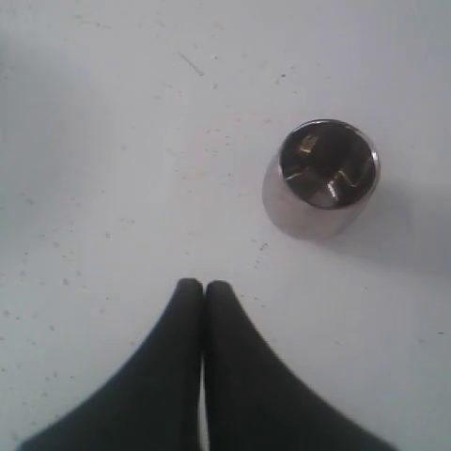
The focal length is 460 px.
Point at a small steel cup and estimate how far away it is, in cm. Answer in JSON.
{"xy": [321, 178], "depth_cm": 36.0}
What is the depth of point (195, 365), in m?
0.082
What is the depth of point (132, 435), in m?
0.060
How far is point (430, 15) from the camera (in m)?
0.468
